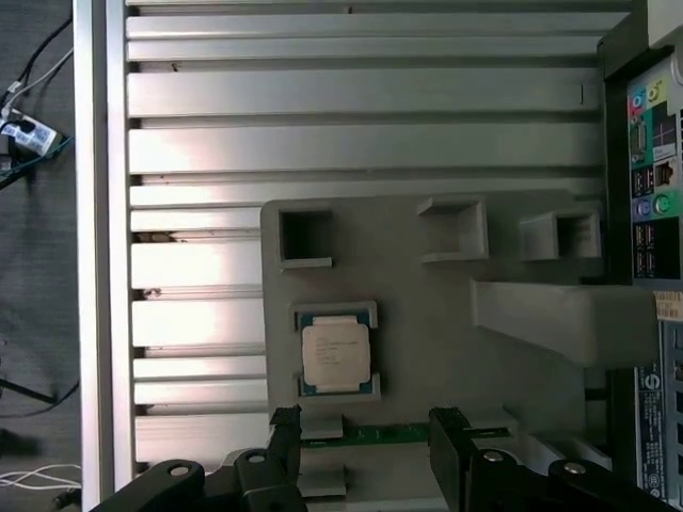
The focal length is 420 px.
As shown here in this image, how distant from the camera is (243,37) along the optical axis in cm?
29.3

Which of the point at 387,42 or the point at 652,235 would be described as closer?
the point at 652,235

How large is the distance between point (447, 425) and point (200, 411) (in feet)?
0.69

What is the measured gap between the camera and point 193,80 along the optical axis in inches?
11.46

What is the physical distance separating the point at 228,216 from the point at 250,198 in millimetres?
19

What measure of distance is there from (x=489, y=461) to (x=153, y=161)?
275 millimetres

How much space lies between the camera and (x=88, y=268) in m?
0.29

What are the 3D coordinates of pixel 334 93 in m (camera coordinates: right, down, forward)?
(-0.005, -0.117, 0.293)

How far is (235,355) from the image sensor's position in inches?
11.43

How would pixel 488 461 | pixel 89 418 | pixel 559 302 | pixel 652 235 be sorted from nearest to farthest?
pixel 488 461 → pixel 559 302 → pixel 652 235 → pixel 89 418

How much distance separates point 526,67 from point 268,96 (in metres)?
0.18

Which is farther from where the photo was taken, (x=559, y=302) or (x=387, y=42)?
(x=387, y=42)

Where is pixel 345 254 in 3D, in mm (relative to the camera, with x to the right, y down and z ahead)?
(3, -5, 285)

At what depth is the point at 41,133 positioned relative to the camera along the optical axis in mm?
1071

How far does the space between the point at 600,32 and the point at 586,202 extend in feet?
0.40

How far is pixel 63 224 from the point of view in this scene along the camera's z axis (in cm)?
109.2

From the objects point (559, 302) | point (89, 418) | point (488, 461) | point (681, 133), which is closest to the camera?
point (488, 461)

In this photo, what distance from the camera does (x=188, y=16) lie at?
0.29 m

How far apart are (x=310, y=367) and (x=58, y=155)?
45.06 inches

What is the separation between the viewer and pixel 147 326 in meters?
0.29

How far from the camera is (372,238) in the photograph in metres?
0.29

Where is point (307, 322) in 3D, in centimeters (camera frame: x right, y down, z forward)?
(-2.2, 4.0, 27.2)

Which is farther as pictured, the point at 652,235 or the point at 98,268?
the point at 98,268
